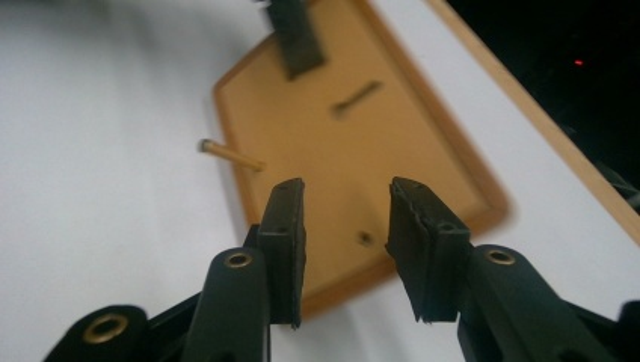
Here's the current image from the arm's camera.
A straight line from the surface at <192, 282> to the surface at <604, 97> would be 1557 mm long.
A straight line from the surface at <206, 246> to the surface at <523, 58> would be 1492 mm long.
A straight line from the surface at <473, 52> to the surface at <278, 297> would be 461 mm long.
